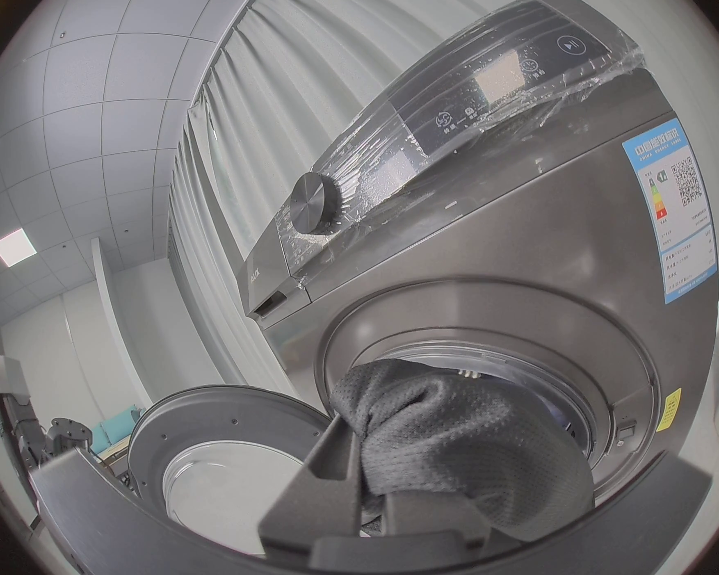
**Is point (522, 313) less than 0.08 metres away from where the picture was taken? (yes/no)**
No

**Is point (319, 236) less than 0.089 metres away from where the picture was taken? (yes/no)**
No

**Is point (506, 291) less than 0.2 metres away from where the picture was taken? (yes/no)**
Yes

